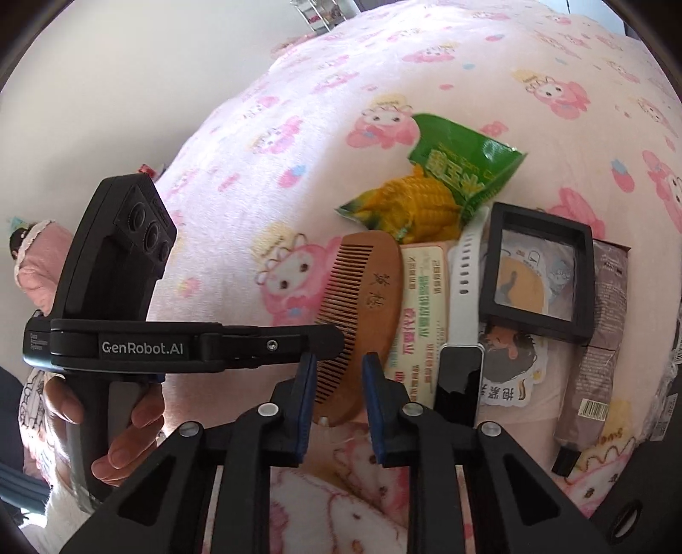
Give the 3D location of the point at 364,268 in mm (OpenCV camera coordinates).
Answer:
(16, -14, 159)

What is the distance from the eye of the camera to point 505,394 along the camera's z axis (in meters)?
0.109

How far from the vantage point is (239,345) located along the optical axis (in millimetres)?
99

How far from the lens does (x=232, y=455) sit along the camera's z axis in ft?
0.181

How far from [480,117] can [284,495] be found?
31.8 centimetres

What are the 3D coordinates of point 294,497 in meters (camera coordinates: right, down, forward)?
(-0.023, 0.110, 0.107)

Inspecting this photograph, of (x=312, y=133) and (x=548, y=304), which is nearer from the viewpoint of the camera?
(x=548, y=304)

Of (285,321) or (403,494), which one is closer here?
(403,494)

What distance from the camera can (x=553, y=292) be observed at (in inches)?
4.46

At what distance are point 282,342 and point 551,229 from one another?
16.1 cm

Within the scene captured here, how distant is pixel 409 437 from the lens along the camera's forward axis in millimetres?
68

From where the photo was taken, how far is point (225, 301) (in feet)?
0.671

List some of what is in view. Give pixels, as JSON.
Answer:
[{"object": "plain pale wall", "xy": [106, 85]}]

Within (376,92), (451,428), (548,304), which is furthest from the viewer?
(376,92)

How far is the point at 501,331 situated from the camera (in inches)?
4.74

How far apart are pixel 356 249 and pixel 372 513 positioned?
167 mm

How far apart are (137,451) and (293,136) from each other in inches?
13.17

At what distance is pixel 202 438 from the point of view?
6.3cm
